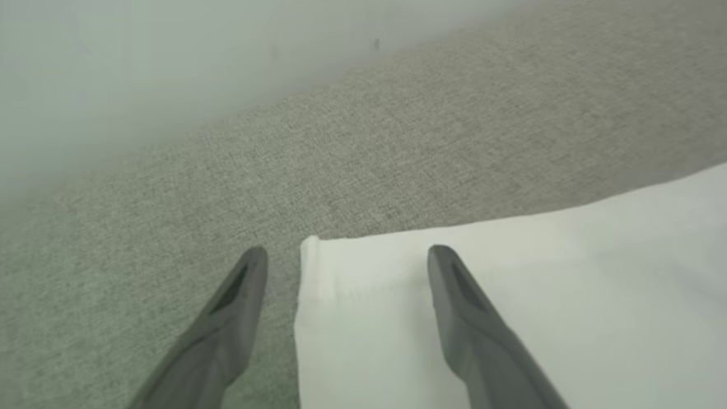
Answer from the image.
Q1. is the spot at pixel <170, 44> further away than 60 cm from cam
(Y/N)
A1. N

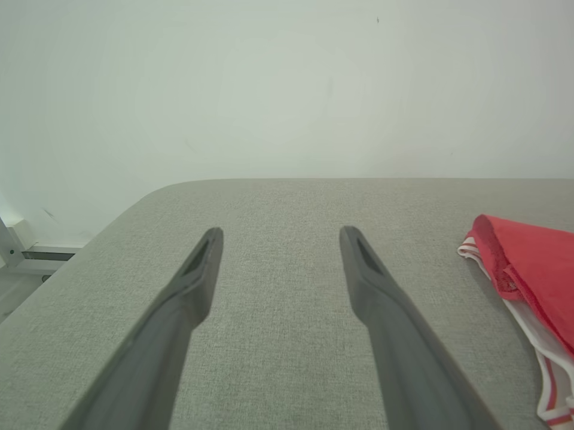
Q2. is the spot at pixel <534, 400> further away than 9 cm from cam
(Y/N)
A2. Y

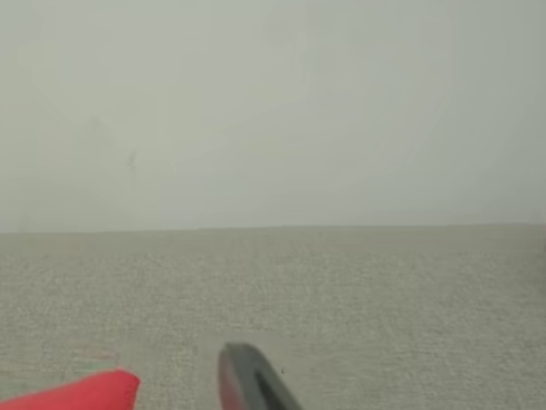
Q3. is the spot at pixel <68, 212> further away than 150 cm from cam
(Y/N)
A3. N

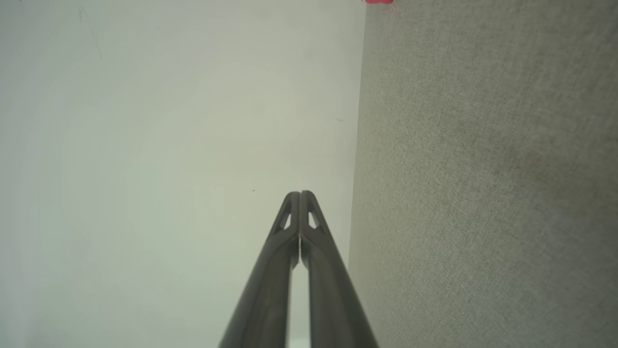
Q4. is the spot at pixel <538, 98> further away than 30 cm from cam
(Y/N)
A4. N

